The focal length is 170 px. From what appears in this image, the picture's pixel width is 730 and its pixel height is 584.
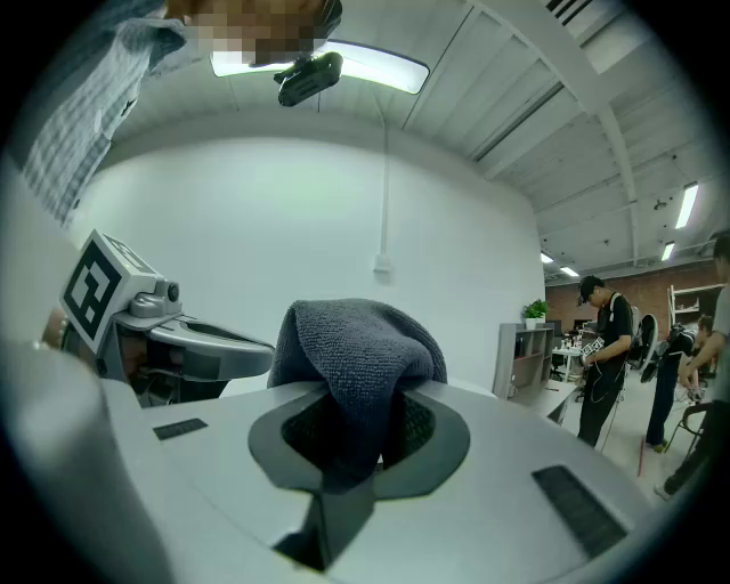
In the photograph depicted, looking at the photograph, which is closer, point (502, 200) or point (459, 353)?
point (459, 353)

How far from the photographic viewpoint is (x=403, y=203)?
1047 mm

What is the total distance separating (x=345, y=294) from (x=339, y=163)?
2.784ft

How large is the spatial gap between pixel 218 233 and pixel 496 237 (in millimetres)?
2030

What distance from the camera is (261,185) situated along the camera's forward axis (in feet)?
2.731

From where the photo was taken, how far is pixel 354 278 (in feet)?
3.004

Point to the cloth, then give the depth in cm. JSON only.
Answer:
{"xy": [356, 341], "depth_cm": 7.9}

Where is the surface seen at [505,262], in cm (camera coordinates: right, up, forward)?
(122.2, 22.4, 127.5)

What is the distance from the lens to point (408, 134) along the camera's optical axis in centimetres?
115.8

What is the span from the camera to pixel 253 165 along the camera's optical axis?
2.712 feet

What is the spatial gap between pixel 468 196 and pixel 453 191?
166mm

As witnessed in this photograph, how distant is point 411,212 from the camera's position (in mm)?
1054

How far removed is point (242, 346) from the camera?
11.2cm

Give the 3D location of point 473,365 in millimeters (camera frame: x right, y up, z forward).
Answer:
(768, -560, 1068)

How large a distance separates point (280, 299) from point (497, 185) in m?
2.238

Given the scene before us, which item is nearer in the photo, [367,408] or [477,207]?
[367,408]

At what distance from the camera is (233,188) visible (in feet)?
2.577

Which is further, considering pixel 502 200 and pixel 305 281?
pixel 502 200
